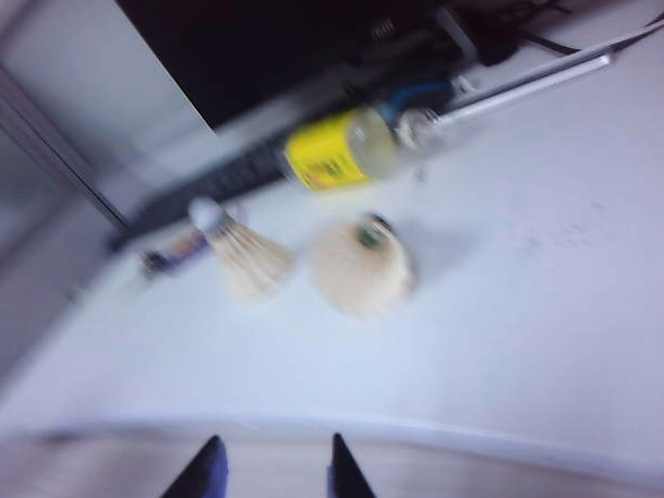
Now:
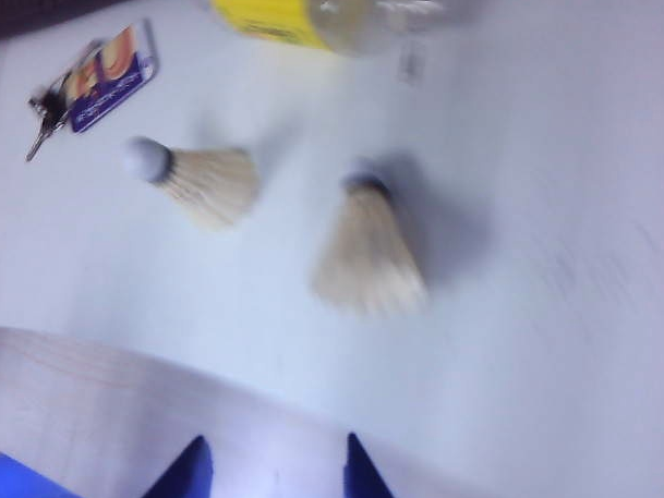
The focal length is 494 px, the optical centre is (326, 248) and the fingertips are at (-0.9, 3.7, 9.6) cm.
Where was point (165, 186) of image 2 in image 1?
[220, 241]
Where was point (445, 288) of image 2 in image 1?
[434, 282]
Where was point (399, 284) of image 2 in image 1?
[393, 281]
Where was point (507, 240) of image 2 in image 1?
[486, 240]
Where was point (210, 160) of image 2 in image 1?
[257, 237]
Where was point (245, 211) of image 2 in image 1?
[277, 282]
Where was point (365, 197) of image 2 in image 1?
[370, 225]
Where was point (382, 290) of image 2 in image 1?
[379, 289]
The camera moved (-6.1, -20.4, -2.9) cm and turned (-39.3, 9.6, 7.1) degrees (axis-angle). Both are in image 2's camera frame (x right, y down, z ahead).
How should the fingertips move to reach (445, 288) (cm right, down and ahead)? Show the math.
In image 1: (434, 282)
Lens distortion: small
Without the rotation = (434, 282) rotated by (39.3, -9.6, -7.1) degrees = (340, -111)
Shift in y = -111 - 288 = -399 px
Pixels from centre = -111 - 248 = -359 px
Depth = (focal length * move down - pixels from centre * move ahead) / shift = (494 * (-20.4) - (-359) * (-2.9)) / (-399) = (-10077.6 - 1041.1) / (-399) = -11118.7 / (-399) = 27.9 cm
Right of the camera = (x - centre x) * depth / focal length = (445 - 326) * 27.9 / 494 = 6.7 cm
Down from the camera = (y - centre y) * depth / focal length = (288 - 248) * 27.9 / 494 = 2.3 cm
From the fingertips = (right, down, depth) - fingertips = (6.7, 2.3, 27.9) - (-0.9, 3.7, 9.6) = (7.6, -1.4, 18.3) cm
Would the fingertips close on that exact spot? no
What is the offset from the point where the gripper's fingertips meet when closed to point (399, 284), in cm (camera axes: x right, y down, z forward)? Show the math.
In image 1: (393, 281)
Lens distortion: small
Without the rotation = (393, 281) rotated by (39.3, -9.6, -7.1) degrees = (291, -108)
Shift in y = -108 - 284 = -392 px
Pixels from centre = -108 - 248 = -356 px
Depth = (focal length * move down - pixels from centre * move ahead) / shift = (494 * (-20.4) - (-356) * (-2.9)) / (-392) = (-10077.6 - 1032.4) / (-392) = -11110 / (-392) = 28.3 cm
Right of the camera = (x - centre x) * depth / focal length = (399 - 326) * 28.3 / 494 = 4.2 cm
Down from the camera = (y - centre y) * depth / focal length = (284 - 248) * 28.3 / 494 = 2.1 cm
From the fingertips = (right, down, depth) - fingertips = (4.2, 2.1, 28.3) - (-0.9, 3.7, 9.6) = (5.1, -1.6, 18.7) cm
Would the fingertips close on that exact spot? no
